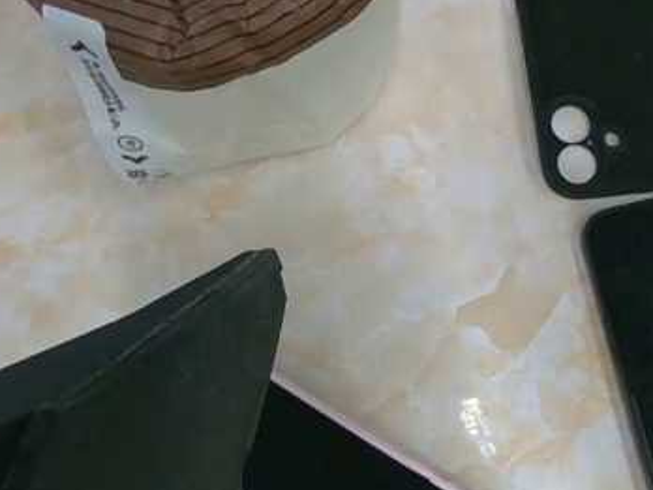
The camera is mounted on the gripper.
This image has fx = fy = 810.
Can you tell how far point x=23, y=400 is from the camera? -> About 9.1 cm
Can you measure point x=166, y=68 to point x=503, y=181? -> About 15.0 cm
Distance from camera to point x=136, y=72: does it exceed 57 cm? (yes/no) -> No
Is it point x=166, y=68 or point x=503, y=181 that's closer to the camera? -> Point x=166, y=68
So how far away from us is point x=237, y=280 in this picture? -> About 13.4 cm
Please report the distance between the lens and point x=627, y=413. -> About 30.5 cm
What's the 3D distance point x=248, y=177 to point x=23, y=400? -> About 25.4 cm
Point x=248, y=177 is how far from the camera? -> About 34.2 cm
